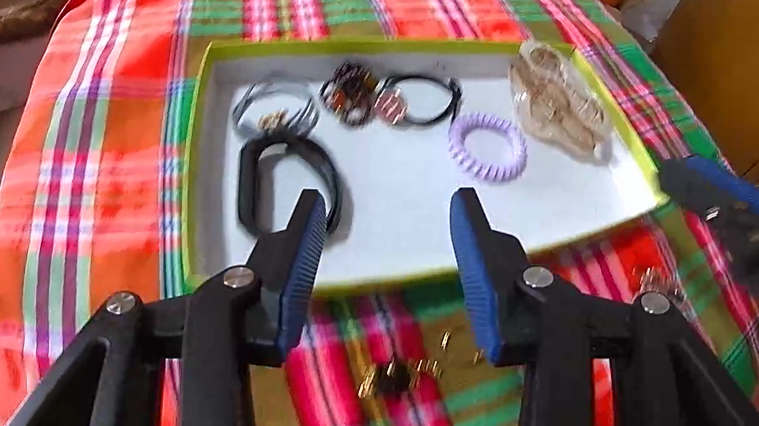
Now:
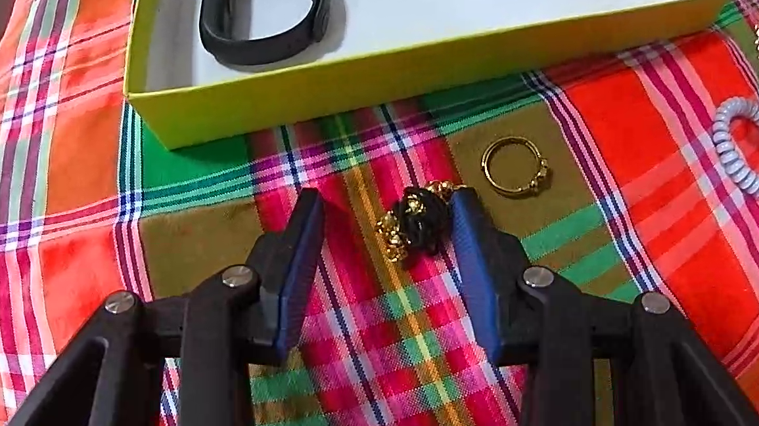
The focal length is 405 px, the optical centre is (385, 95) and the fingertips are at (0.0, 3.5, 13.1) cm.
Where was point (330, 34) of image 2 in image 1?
[341, 226]
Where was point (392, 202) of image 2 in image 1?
[378, 363]
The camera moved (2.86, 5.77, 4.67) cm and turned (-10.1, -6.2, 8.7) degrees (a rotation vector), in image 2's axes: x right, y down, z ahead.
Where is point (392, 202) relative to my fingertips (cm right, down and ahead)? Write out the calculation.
Same point in image 1: (378, 363)
Lens distortion: too large to triangulate
Estimated depth: about 12.5 cm
Right of the camera = (x - centre x) * depth / focal length = (392 - 385) * 12.5 / 405 = 0.2 cm
Down from the camera = (y - centre y) * depth / focal length = (202 - 95) * 12.5 / 405 = 3.3 cm
Offset = (right, down, depth) - fingertips = (0.2, 3.3, 12.5) - (0.0, 3.5, 13.1) = (0.2, -0.2, -0.6) cm
Would the fingertips close on that exact spot? yes
